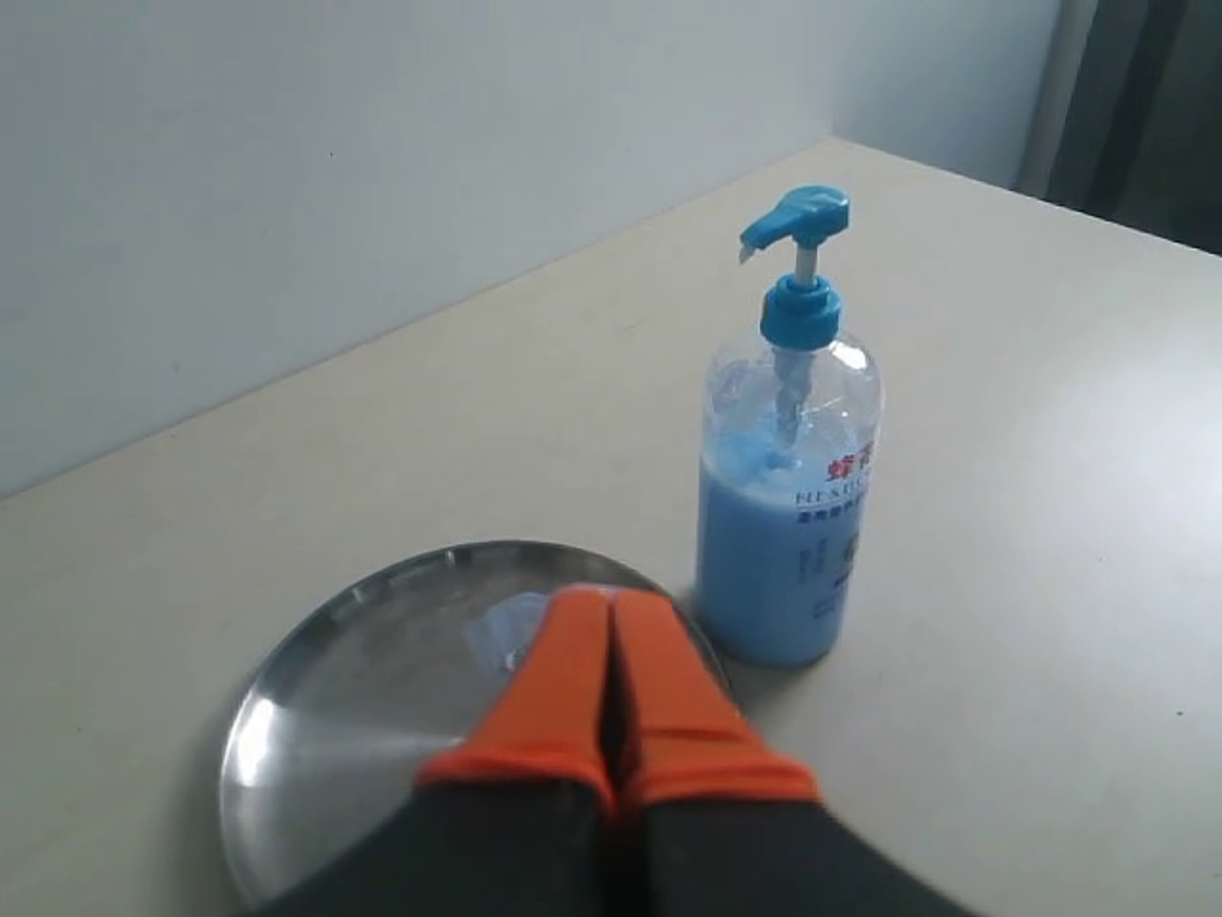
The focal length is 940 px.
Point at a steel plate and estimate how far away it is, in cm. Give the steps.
Position in the image: (327, 744)
Endpoints: (220, 826), (550, 543)
Span in the image = √((550 - 220)² + (826 - 543)²) = 435 px
Physical span ≈ 22.7 cm
Depth = focal length × physical span / span in the image = 940 × 22.7 / 435 = 49.1 cm
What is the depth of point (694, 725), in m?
0.085
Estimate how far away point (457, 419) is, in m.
0.697
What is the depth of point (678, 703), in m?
0.089
